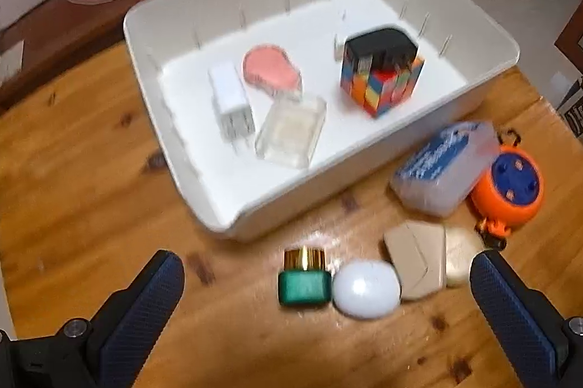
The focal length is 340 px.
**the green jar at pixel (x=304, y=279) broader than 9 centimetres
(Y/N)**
N

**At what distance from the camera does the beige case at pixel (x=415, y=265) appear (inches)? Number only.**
9.3

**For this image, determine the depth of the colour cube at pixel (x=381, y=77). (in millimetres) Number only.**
283

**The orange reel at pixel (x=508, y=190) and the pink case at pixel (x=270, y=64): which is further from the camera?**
pink case

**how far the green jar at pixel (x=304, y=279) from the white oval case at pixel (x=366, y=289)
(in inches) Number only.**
1.9

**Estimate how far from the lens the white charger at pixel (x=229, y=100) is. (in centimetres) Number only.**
27.6

